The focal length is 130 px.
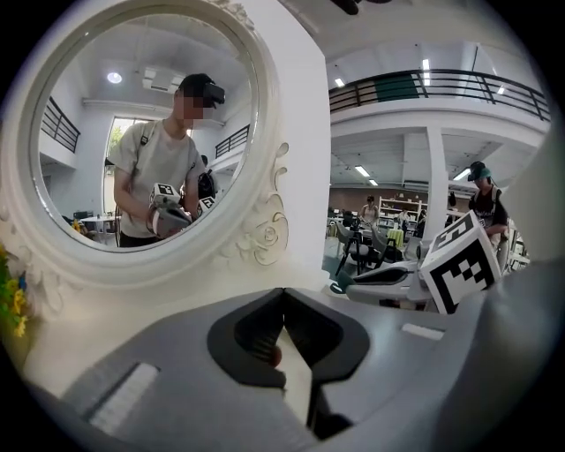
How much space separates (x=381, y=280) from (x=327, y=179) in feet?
1.672

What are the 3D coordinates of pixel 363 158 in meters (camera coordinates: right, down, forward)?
(2.426, -1.981, 3.366)

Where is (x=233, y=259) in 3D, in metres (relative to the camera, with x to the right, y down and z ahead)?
(-0.098, 0.070, 0.259)

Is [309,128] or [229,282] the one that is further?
[309,128]

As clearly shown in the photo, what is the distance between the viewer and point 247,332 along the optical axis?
2.50 inches

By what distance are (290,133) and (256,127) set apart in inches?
4.16

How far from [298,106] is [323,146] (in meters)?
0.214

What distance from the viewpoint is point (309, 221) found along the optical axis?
47.3 centimetres

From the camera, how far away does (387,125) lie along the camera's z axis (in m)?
1.539

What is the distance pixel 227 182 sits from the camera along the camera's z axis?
250 mm

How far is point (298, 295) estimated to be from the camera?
0.299 ft

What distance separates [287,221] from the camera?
362mm

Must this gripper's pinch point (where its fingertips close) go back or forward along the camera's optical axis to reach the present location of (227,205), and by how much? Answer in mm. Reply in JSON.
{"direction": "forward", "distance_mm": 116}

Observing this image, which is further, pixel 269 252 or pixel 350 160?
pixel 350 160

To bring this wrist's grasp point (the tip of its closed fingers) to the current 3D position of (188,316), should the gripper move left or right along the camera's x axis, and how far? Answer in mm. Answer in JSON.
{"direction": "left", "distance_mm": 61}

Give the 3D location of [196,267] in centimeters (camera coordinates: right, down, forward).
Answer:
(-14.8, 7.5, 20.3)

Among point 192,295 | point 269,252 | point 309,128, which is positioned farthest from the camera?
point 309,128

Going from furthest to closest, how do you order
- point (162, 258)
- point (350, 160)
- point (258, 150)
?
point (350, 160)
point (258, 150)
point (162, 258)

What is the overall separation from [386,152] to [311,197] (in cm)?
384.9

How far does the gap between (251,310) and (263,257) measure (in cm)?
24.0

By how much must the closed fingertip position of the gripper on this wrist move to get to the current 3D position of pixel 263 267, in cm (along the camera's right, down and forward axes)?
(-5.2, 5.2, 20.5)

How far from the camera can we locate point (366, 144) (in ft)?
8.208

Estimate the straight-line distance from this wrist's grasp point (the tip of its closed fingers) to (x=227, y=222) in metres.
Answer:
0.165

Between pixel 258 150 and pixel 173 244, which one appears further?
pixel 258 150

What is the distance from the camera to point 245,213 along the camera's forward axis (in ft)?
0.821

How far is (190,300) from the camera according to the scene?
19.4 cm

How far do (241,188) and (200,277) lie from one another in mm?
181
